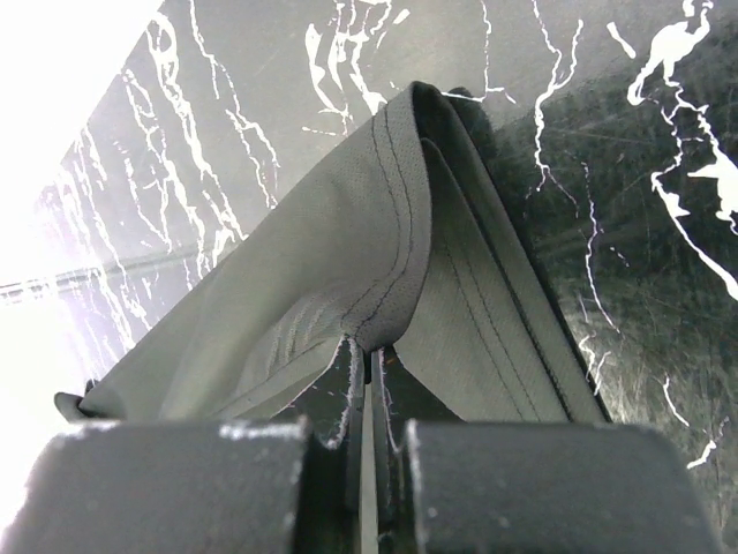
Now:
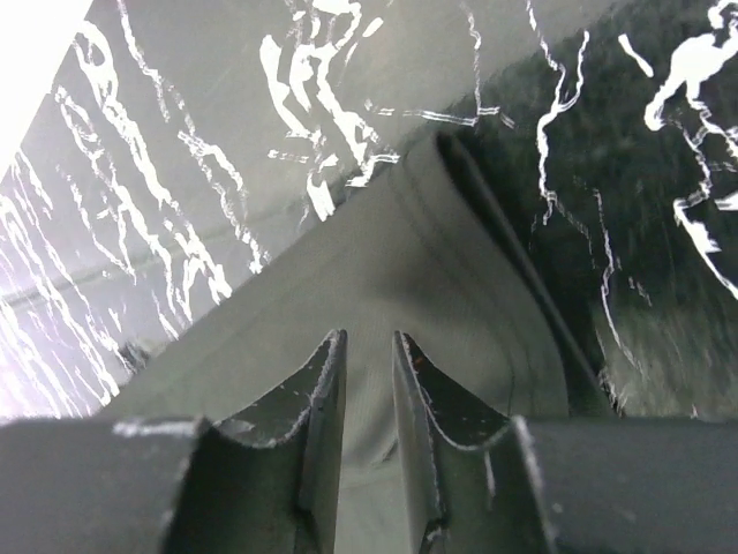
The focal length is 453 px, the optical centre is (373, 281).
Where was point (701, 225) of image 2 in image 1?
[675, 196]
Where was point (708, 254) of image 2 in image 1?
[679, 219]
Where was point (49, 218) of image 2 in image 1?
[101, 189]
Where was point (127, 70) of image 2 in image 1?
[188, 54]
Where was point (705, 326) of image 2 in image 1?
[676, 289]
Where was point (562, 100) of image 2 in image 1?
[557, 80]
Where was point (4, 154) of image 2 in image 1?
[71, 130]
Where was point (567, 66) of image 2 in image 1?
[563, 49]
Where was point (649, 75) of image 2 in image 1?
[632, 57]
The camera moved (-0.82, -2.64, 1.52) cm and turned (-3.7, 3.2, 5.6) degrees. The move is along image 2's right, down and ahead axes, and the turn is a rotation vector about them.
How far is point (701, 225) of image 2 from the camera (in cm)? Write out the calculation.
In image 1: (675, 196)
Lens distortion: small
Without the rotation = (675, 196) rotated by (3.7, -3.2, -5.6) degrees = (633, 141)
Disparity in y = 141 - 225 = -84 px
Pixels from centre = 141 - 281 = -140 px
Depth = (focal length * move down - pixels from centre * move ahead) / disparity = (453 * (-2.64) - (-140) * 1.52) / (-84) = (-1195.92 - (-212.8)) / (-84) = -983.12 / (-84) = 11.7 cm
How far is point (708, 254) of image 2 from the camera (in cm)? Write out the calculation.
In image 1: (679, 219)
Lens distortion: small
Without the rotation = (679, 219) rotated by (3.7, -3.2, -5.6) degrees = (638, 164)
Disparity in y = 164 - 254 = -90 px
Pixels from centre = 164 - 281 = -117 px
Depth = (focal length * move down - pixels from centre * move ahead) / disparity = (453 * (-2.64) - (-117) * 1.52) / (-90) = (-1195.92 - (-177.84)) / (-90) = -1018.08 / (-90) = 11.3 cm
